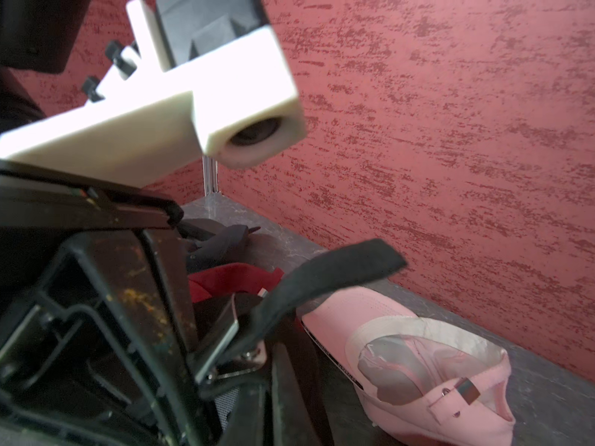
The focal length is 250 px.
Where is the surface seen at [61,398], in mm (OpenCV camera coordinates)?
(-75, 52, 72)

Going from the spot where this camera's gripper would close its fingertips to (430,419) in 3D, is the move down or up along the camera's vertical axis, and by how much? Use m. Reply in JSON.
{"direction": "down", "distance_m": 0.146}

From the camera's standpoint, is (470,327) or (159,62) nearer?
(159,62)

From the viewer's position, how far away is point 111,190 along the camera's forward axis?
0.291 feet

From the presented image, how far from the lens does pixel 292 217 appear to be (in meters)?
0.709

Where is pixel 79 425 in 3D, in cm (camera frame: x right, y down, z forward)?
(-6.6, 5.7, 7.0)

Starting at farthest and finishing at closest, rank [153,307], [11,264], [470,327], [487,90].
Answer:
[470,327]
[487,90]
[153,307]
[11,264]

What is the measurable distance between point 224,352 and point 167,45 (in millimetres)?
85

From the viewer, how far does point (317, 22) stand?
488 millimetres

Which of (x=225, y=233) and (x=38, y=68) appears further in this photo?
(x=225, y=233)

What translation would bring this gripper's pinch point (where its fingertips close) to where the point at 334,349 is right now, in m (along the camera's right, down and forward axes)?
(0.064, 0.129, 0.297)

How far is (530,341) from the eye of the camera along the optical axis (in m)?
0.477

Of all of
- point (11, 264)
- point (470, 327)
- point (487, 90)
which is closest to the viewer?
point (11, 264)

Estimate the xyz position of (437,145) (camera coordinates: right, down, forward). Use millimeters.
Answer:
(231, -121, 449)

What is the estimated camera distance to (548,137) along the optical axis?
375 mm

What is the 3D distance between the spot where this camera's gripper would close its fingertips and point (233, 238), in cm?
36.7

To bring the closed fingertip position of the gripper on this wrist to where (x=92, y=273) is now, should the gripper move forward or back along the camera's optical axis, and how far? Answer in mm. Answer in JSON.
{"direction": "back", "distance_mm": 34}

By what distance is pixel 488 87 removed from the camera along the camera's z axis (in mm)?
388

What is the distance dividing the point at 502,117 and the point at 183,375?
0.490 m

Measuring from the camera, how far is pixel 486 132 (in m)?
0.407

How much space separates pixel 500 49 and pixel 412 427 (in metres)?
0.468

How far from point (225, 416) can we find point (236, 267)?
0.364m

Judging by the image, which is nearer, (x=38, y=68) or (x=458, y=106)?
(x=38, y=68)

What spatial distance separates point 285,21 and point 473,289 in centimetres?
61.8

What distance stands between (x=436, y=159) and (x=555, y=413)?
37.7 cm

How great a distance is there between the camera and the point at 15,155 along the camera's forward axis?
6.3 centimetres

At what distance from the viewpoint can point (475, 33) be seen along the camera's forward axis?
37.5cm
